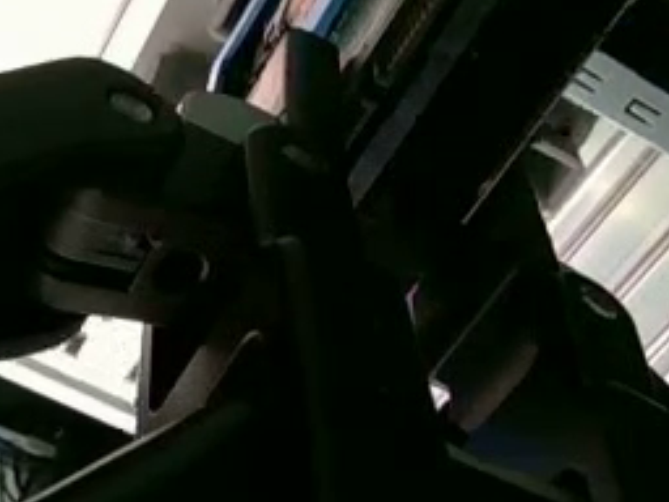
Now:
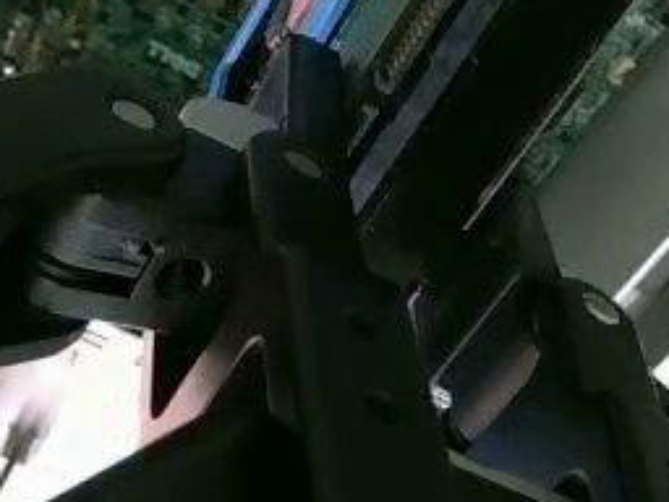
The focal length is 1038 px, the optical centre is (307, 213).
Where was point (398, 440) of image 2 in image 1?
on the gripper
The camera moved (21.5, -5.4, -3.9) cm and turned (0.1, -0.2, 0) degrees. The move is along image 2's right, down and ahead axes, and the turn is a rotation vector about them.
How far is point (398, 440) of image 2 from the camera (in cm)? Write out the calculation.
Same point in image 1: it moves with the camera, so can't triangulate
Depth ≈ 8.0 cm
